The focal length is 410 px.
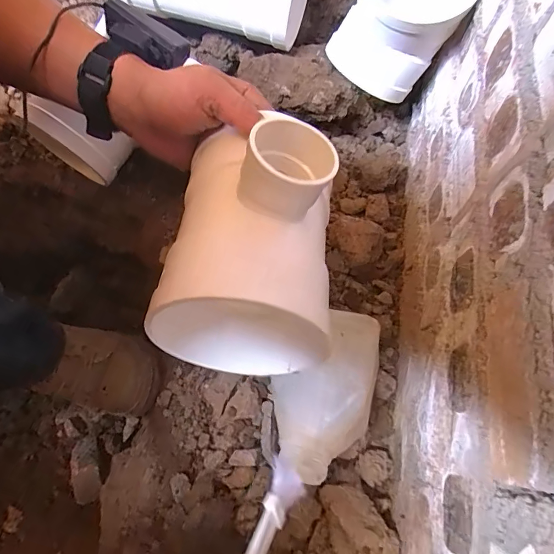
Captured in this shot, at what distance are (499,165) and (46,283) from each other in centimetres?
60.8

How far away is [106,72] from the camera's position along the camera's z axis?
296mm

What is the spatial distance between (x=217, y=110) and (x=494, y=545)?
0.311 m

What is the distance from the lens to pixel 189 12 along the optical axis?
47.2cm

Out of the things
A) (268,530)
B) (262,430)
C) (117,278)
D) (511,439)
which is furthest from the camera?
(117,278)

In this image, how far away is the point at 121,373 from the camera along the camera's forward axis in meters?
0.571

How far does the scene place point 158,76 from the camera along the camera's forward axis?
0.933 feet

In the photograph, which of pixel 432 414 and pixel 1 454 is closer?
pixel 432 414

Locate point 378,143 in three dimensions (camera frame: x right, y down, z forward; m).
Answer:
(0.140, -0.186, 0.567)

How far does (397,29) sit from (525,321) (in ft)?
1.076

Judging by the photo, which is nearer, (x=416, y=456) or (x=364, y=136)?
(x=416, y=456)

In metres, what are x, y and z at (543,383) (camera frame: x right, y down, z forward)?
(0.137, 0.054, 0.225)

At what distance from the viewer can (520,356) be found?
0.809 feet

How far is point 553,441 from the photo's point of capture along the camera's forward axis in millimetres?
213

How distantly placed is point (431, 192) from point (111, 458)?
1.733 feet

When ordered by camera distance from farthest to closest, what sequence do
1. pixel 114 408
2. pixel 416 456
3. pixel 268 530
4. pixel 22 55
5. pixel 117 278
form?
1. pixel 117 278
2. pixel 114 408
3. pixel 416 456
4. pixel 22 55
5. pixel 268 530

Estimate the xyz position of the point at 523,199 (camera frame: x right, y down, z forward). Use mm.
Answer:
(161, -52, 277)

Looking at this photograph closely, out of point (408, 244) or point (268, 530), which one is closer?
point (268, 530)

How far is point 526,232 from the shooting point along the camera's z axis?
266mm

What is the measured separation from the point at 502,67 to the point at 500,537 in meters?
0.328

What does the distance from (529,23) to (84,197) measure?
507 millimetres

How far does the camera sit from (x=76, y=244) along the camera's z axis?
590 millimetres

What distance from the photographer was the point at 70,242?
0.587 m
